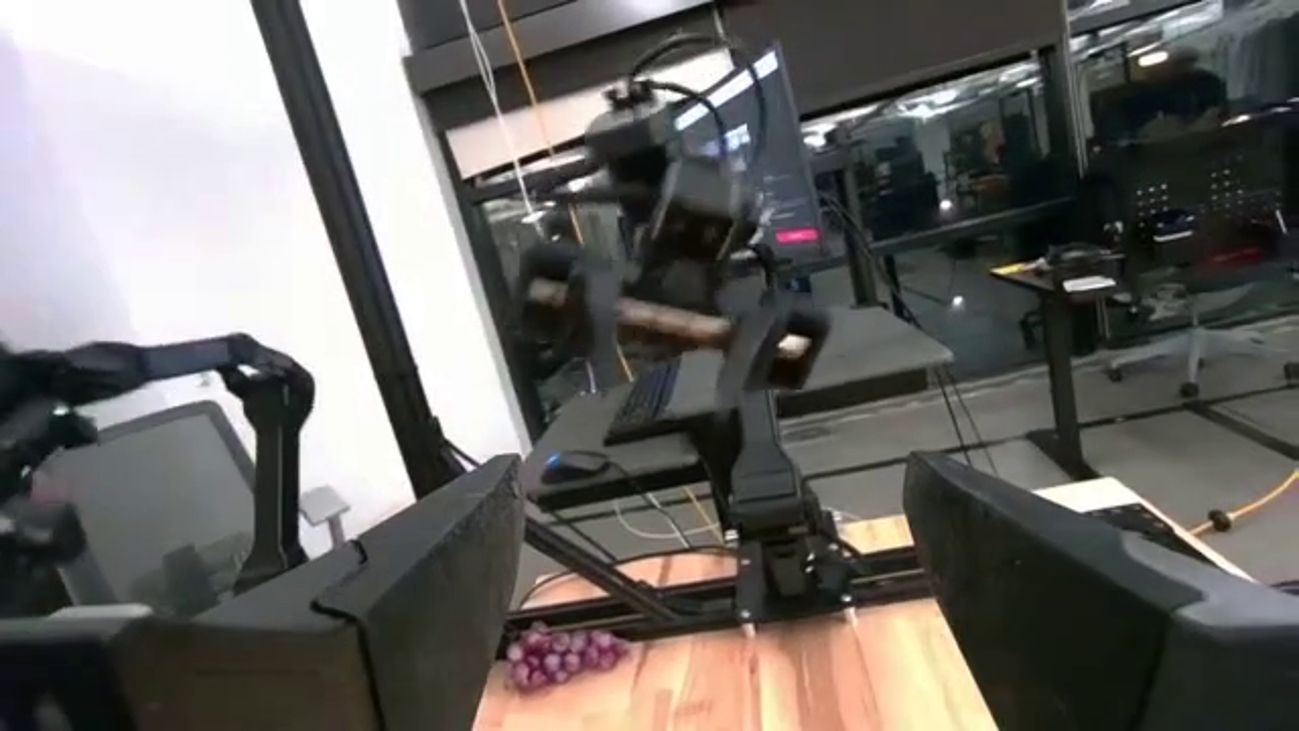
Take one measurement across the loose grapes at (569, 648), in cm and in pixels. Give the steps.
Physical span ≈ 11.9 cm
Edges: (508, 666), (614, 635)
Span in pixels = √((614 - 508)² + (666 - 635)²) = 110 px
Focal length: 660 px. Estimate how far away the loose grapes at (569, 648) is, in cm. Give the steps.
Distance from the camera = focal length × physical span / span in pixels = 660 × 11.9 / 110 = 71.4 cm
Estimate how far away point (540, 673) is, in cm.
70.4
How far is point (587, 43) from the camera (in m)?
3.430
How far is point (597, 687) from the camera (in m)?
0.677
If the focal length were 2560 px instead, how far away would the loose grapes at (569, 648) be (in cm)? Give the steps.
Distance from the camera = focal length × physical span / span in pixels = 2560 × 11.9 / 110 = 276.9 cm
